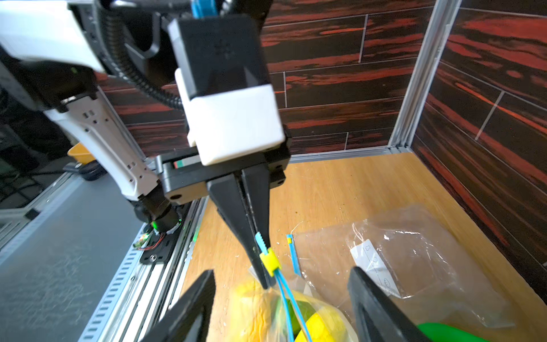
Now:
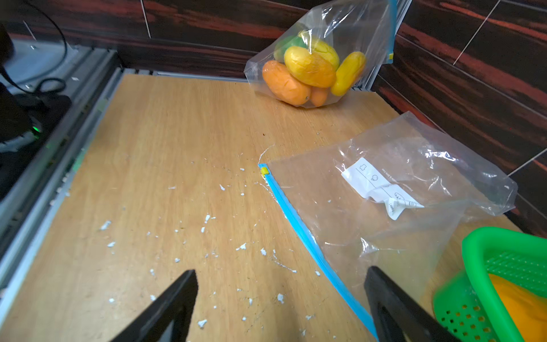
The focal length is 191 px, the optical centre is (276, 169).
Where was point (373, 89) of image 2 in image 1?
[412, 147]
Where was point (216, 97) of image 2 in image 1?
hidden
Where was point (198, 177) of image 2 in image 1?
hidden
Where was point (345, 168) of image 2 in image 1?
[354, 245]
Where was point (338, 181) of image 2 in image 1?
[346, 257]
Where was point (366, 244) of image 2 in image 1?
hidden
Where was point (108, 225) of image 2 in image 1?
hidden
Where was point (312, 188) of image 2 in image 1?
[325, 261]
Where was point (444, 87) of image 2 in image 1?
[471, 159]
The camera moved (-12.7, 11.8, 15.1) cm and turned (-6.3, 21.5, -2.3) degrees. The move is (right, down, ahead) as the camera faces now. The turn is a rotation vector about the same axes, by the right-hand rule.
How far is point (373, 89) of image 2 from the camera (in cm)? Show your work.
Match in image 1: (412, 147)
Lens distortion: small
Without the rotation = (412, 147) rotated by (6.3, -21.5, 2.3) degrees = (326, 134)
Disparity in x = 326 − 373 = -47 px
Pixels from centre = 326 − 276 = 50 px
Depth = (focal length × move right − pixels from centre × move ahead) / disparity = (191 × (-12.7) − 50 × 15.1) / (-47) = (-2425.7 − 755) / (-47) = -3180.7 / (-47) = 67.7 cm
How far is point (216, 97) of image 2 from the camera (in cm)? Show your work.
Match in image 1: hidden, so can't triangulate
Depth by eye ≈ 43.7 cm
